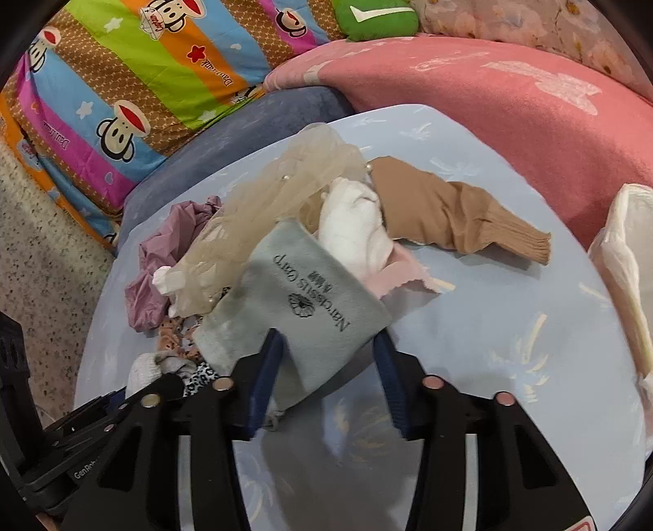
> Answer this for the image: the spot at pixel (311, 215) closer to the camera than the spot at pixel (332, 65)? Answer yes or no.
yes
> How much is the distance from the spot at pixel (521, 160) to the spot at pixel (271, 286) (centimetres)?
37.2
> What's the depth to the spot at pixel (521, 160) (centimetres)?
25.5
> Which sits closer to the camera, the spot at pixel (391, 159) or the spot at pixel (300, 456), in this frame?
spot at pixel (300, 456)
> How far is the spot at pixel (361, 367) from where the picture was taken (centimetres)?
13.2
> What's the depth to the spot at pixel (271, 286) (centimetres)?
12.0
